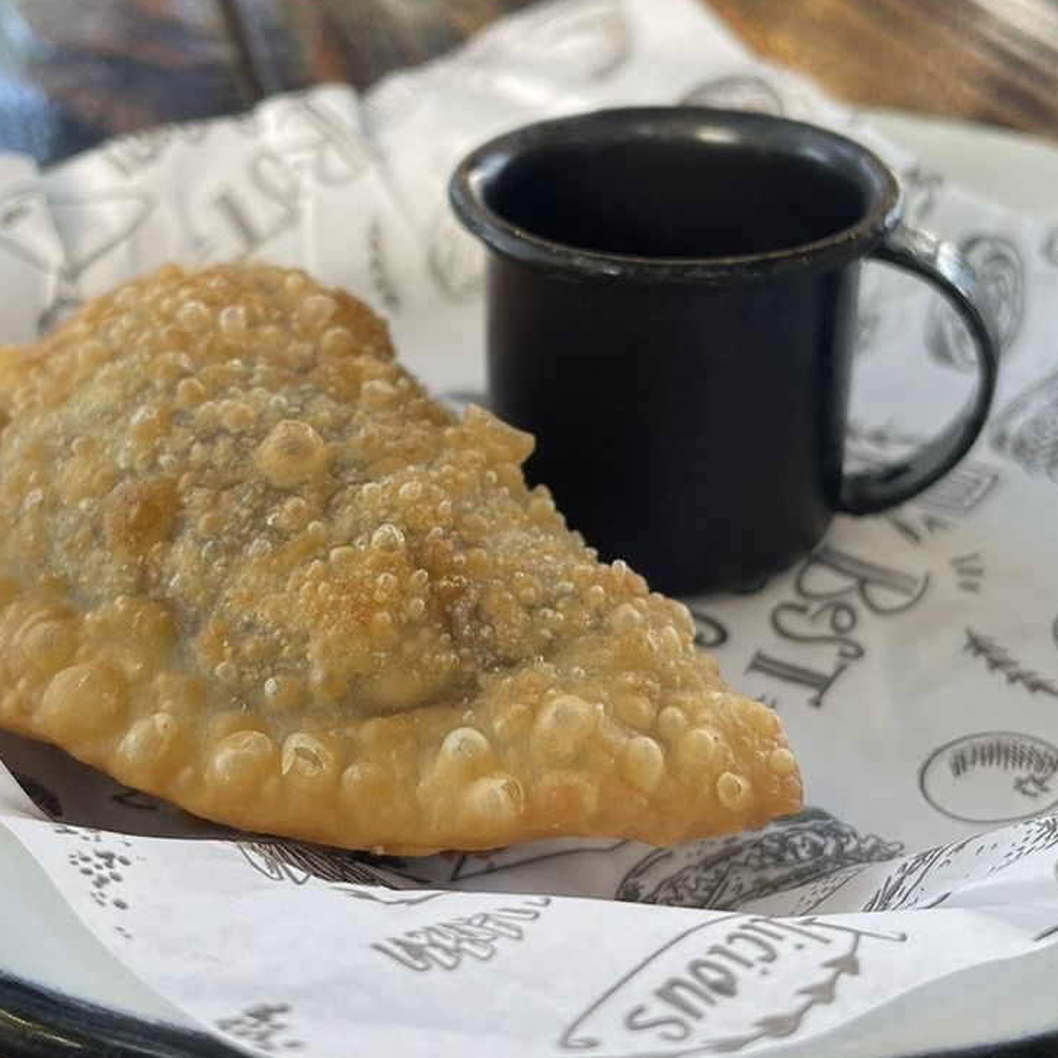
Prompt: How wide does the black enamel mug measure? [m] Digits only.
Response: 0.064

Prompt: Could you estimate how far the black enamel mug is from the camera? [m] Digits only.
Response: 0.348

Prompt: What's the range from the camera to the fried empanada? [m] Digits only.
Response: 0.309

